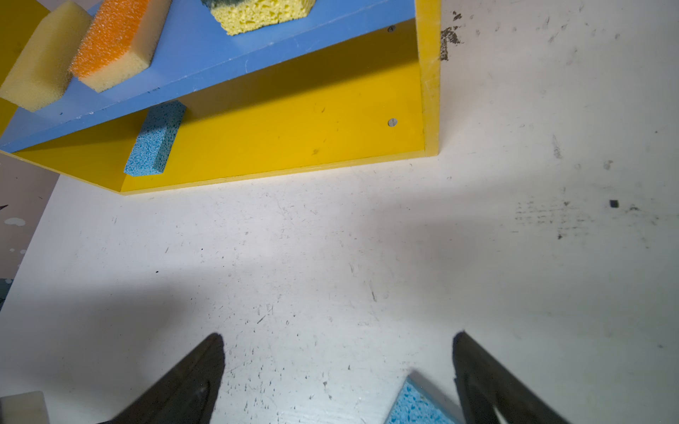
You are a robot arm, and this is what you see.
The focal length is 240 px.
the point at x=81, y=257 or the point at x=545, y=208 farther away: point at x=81, y=257
distance to the point at x=174, y=154 minus distance to the point at x=588, y=237 (inches): 8.1
camera depth of the point at x=411, y=224 (inches): 8.8
camera distance the point at x=218, y=155 minus the point at x=470, y=327 (inches): 6.1
estimated 3D distance, the point at x=81, y=257 to the point at x=411, y=224 (inches): 21.4
